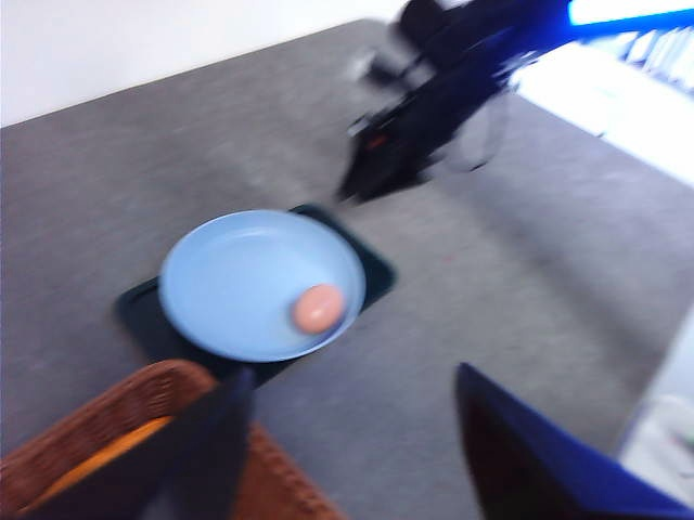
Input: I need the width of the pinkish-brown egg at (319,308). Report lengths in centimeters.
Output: 5.4 cm
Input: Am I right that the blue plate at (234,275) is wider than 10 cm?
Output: yes
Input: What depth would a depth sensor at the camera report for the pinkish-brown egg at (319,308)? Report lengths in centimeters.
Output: 49.0 cm
